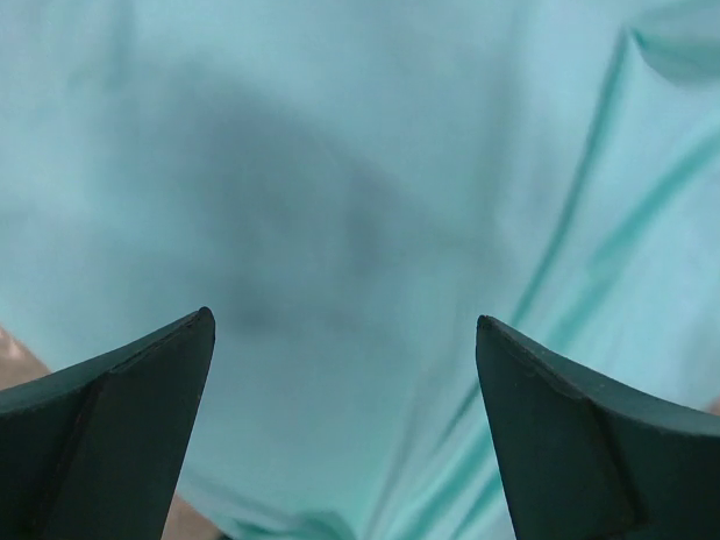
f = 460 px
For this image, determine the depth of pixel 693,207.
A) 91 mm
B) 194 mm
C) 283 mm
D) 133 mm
C) 283 mm

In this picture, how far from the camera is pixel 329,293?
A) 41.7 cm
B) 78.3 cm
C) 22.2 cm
C) 22.2 cm

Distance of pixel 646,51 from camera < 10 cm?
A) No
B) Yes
A) No

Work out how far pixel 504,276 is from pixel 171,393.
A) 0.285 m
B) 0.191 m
B) 0.191 m

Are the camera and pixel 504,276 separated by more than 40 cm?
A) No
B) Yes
A) No

